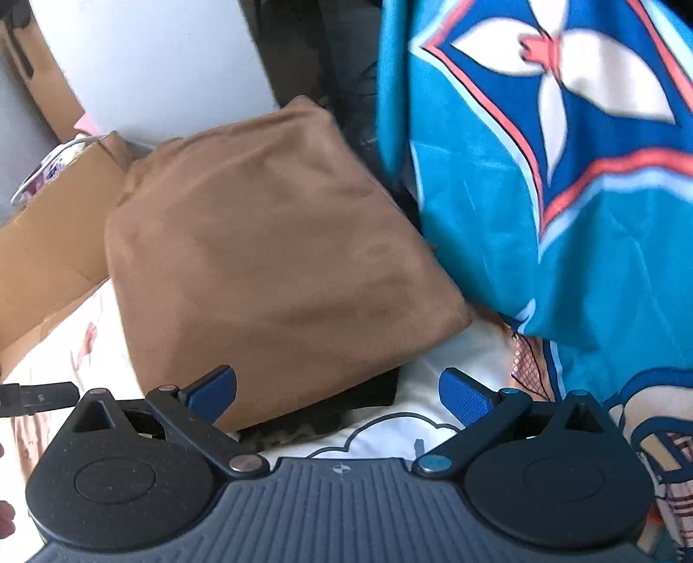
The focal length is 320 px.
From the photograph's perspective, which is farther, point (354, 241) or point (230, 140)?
point (230, 140)

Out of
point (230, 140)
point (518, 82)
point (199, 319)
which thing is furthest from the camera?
point (230, 140)

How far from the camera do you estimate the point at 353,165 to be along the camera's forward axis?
28.6 cm

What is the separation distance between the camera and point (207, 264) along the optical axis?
257 mm

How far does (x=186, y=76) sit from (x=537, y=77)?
1.348ft

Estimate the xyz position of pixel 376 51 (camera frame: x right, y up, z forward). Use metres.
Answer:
(0.068, 0.484, 0.493)

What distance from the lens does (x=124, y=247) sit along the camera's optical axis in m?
0.27

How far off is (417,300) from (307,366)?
0.315 feet

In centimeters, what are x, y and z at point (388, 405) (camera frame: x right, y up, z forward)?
(4.1, -9.8, 27.0)

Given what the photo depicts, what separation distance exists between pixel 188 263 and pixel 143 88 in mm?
286

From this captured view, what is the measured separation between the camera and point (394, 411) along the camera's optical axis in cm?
26.7

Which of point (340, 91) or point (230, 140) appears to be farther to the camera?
point (340, 91)

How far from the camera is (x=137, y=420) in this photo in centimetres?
7.6

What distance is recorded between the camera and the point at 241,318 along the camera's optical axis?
0.791ft

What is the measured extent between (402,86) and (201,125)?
11.79 inches

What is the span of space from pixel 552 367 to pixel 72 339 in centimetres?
65.9

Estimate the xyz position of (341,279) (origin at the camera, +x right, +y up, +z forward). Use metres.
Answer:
(-0.001, 0.012, 0.245)

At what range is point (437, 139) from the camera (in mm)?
235

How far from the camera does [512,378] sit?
0.842 feet

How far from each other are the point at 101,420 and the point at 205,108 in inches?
17.09

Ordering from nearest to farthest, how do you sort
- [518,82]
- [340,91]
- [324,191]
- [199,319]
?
1. [518,82]
2. [199,319]
3. [324,191]
4. [340,91]

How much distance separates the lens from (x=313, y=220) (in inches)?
10.53
